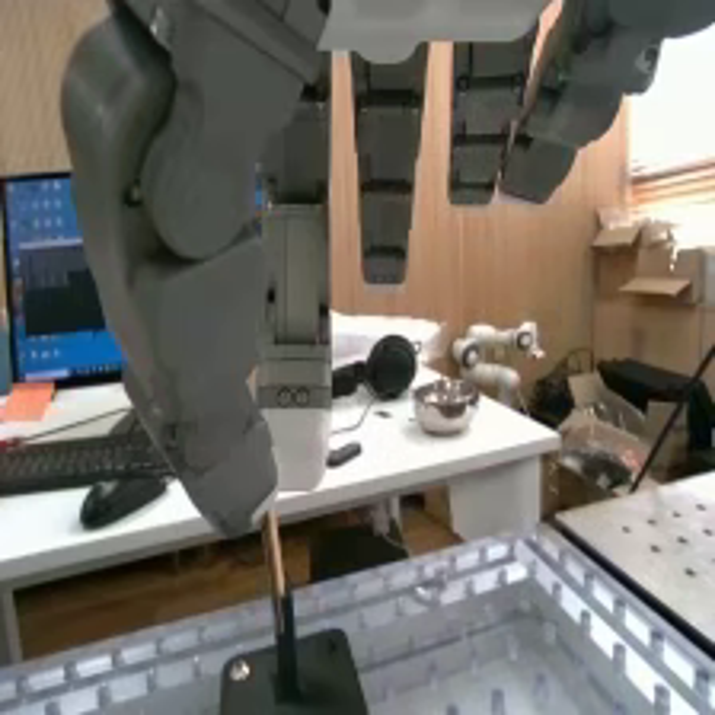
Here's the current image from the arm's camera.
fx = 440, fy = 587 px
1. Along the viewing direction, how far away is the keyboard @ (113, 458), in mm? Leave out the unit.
712
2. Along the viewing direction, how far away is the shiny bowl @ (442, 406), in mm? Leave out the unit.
723
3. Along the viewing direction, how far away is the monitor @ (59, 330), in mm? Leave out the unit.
850
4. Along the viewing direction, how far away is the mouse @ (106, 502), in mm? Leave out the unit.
550
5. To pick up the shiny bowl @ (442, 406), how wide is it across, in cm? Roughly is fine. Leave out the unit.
10
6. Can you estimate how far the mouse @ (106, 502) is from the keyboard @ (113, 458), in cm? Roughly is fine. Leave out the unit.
18
